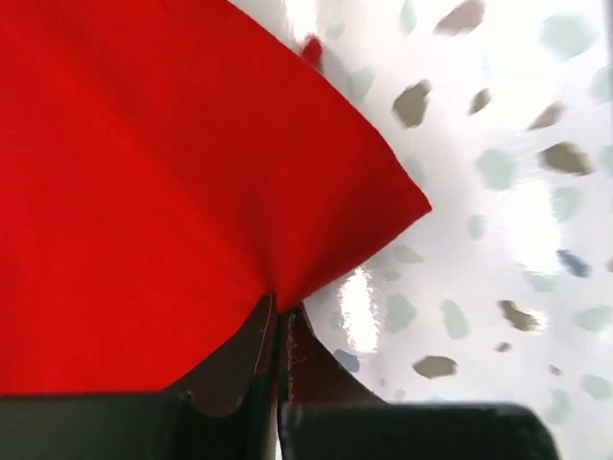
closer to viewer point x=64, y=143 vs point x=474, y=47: point x=474, y=47
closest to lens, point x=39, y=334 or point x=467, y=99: point x=467, y=99
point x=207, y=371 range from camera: 8.4 centimeters
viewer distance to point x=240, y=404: 6.4 centimeters
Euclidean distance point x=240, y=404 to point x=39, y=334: 26.0 centimeters
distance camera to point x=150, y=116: 21.6 centimeters
